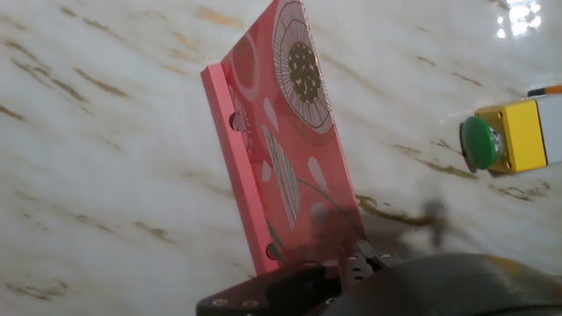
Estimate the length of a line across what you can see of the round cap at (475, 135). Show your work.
Real size ≈ 5.8 cm
Endpoints: (469, 118), (488, 167)
Apparent size = √((488 - 469)² + (167 - 118)²) = 53 px
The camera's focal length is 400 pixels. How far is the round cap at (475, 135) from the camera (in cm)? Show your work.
Distance = focal length · real size / apparent size = 400 · 5.8 / 53 = 43.8 cm
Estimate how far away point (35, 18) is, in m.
0.46
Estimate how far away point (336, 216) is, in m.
0.30
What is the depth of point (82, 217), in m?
0.48
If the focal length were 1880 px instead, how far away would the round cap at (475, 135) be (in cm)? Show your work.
Distance = focal length · real size / apparent size = 1880 · 5.8 / 53 = 205.7 cm
